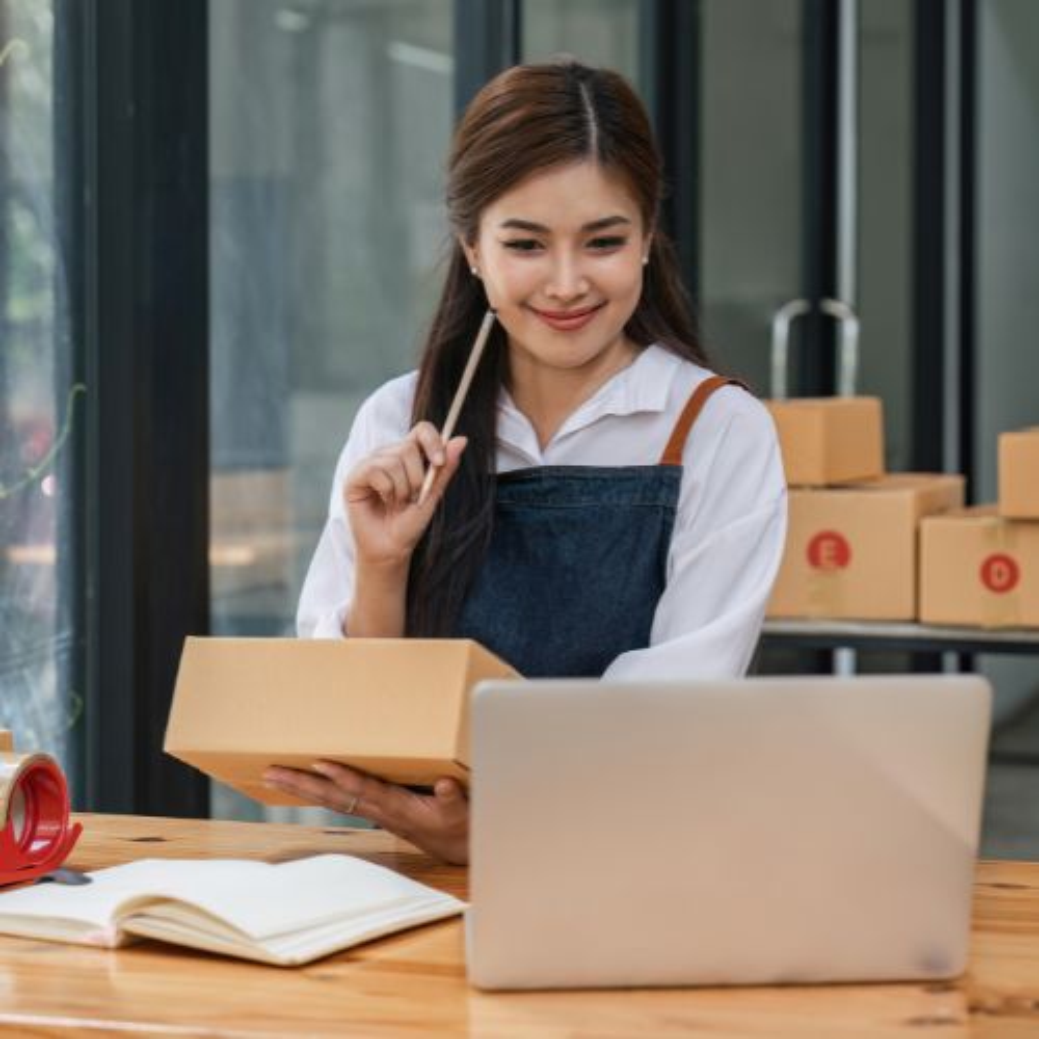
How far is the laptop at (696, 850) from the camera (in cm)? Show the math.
Opposite edges: (471, 837), (980, 827)
Real size ≈ 34.2 cm
Size in the image = √((980 - 471)² + (837 - 827)²) = 509 px
Focal length ≈ 3620 px
Depth = focal length · real size / size in the image = 3620 · 34.2 / 509 = 243.2 cm
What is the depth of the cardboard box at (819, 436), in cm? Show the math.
Opposite edges: (778, 440), (884, 440)
Real size ≈ 20.1 cm
Size in the image = 884 - 778 = 106 px
Depth = focal length · real size / size in the image = 3620 · 20.1 / 106 = 686.4 cm
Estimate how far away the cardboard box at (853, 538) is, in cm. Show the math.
Opposite edges: (789, 505), (962, 505)
Real size ≈ 33.0 cm
Size in the image = 962 - 789 = 173 px
Depth = focal length · real size / size in the image = 3620 · 33.0 / 173 = 690.5 cm
